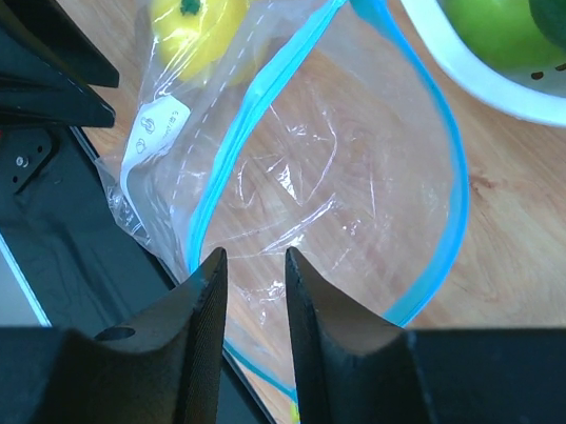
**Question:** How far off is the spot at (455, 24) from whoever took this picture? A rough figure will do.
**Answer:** about 19 cm

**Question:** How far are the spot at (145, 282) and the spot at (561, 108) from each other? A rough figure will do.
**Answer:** about 28 cm

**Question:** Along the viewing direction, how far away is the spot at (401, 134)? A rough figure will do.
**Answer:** about 26 cm

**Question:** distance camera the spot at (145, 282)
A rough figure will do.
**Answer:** about 32 cm

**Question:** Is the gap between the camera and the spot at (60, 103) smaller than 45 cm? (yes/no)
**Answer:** yes

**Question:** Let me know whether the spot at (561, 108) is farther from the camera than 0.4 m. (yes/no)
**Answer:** no

